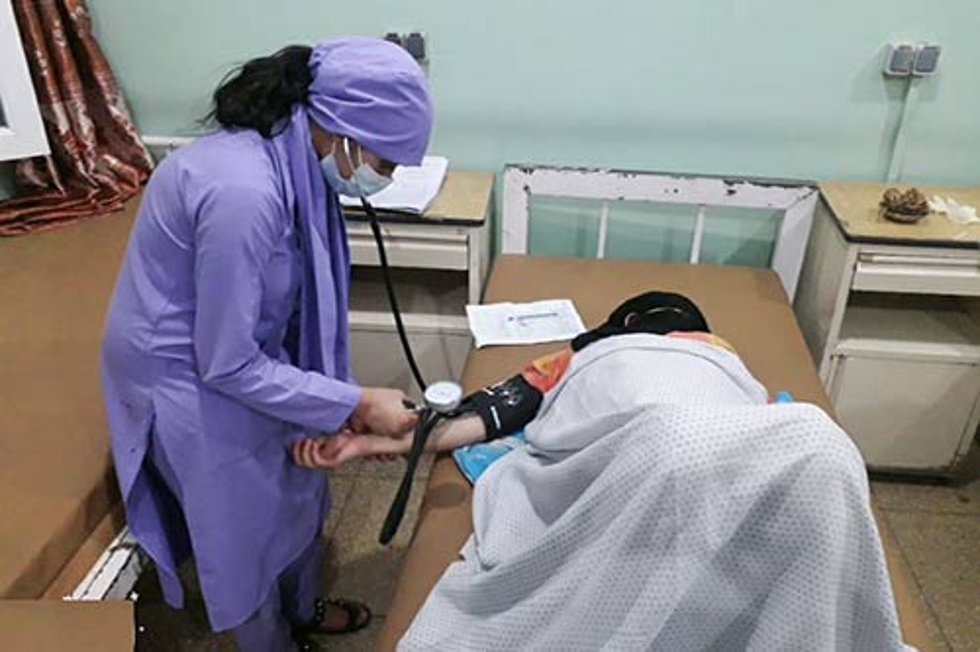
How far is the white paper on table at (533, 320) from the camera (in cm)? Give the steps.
Endpoints: (467, 325), (582, 319)
Actual size ≈ 24.9 cm
Apparent size = sqrt((582 - 467)^2 + (325 - 319)^2) = 115 px
Focal length ≈ 830 px
Distance = focal length * actual size / apparent size = 830 * 24.9 / 115 = 179.7 cm
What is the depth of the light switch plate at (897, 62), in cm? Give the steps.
Endpoints: (900, 42), (899, 78)
Actual size ≈ 8.0 cm
Apparent size = sqrt((900 - 899)^2 + (78 - 42)^2) = 36 px
Distance = focal length * actual size / apparent size = 830 * 8.0 / 36 = 184.4 cm
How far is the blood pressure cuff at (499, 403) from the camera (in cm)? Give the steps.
Endpoints: (457, 416), (532, 385)
Actual size ≈ 14.0 cm
Apparent size = sqrt((532 - 457)^2 + (416 - 385)^2) = 81 px
Distance = focal length * actual size / apparent size = 830 * 14.0 / 81 = 143.5 cm
